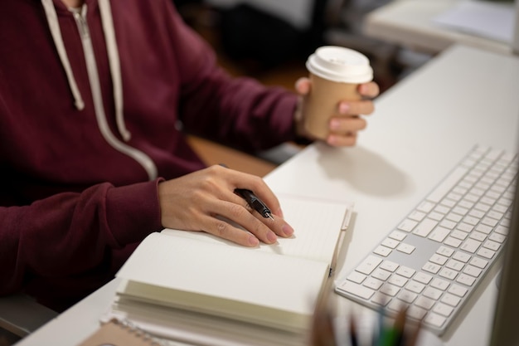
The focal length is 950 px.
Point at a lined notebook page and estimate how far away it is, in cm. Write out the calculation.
Position in the image: (225, 280)
Endpoints: (123, 265), (317, 293)
Size in pixels = √((317 - 123)² + (293 - 265)²) = 196 px
Physical size ≈ 19.3 cm
Distance = focal length × physical size / size in pixels = 950 × 19.3 / 196 = 93.5 cm
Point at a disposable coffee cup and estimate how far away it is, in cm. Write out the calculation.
Position in the image: (332, 85)
Endpoints: (308, 134), (350, 49)
Size in pixels = √((350 - 308)² + (134 - 49)²) = 95 px
Physical size ≈ 11.8 cm
Distance = focal length × physical size / size in pixels = 950 × 11.8 / 95 = 118.0 cm
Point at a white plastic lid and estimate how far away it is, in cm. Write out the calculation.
Position in the image: (340, 65)
Endpoints: (308, 58), (372, 71)
Size in pixels = √((372 - 308)² + (71 - 58)²) = 65 px
Physical size ≈ 8.1 cm
Distance = focal length × physical size / size in pixels = 950 × 8.1 / 65 = 118.4 cm
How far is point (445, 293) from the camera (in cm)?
96.4
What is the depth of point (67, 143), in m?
1.194
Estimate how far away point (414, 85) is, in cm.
143.4
